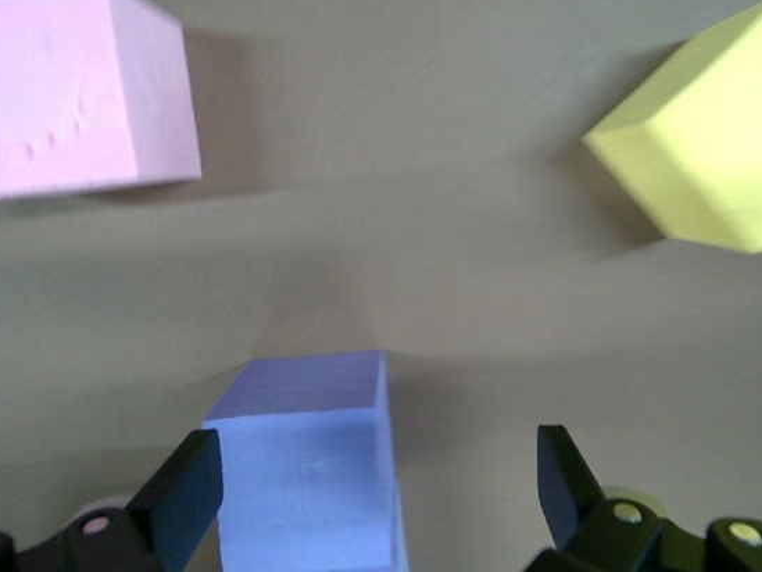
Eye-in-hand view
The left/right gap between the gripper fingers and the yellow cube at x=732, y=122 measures 4.5 inches to the right.
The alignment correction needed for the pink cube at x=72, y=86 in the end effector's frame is 3.7 inches to the left and 4.2 inches up.
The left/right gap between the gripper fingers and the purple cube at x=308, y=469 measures 0.9 inches to the left.
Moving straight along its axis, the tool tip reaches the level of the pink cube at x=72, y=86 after 0.5 inches.
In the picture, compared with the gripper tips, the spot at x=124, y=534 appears lower.
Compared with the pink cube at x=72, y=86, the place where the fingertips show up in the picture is lower.
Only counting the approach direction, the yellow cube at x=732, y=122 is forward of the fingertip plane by 0.8 inches.
